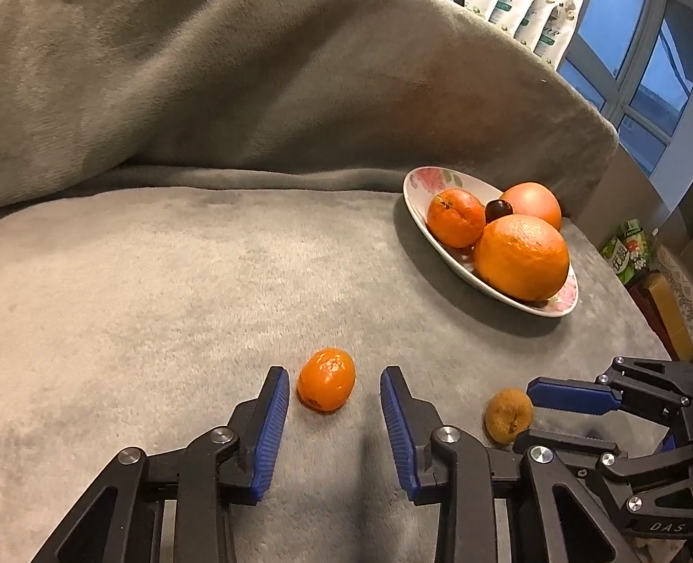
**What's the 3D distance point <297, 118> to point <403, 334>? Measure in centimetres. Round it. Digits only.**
17

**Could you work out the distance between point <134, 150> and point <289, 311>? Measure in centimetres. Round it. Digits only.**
17

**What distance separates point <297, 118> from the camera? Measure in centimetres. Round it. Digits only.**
22

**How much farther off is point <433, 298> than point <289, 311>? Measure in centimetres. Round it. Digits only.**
4

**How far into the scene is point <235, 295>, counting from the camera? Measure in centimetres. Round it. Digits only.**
16

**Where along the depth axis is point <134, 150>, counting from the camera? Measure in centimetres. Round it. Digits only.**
18

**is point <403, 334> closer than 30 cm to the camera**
Yep

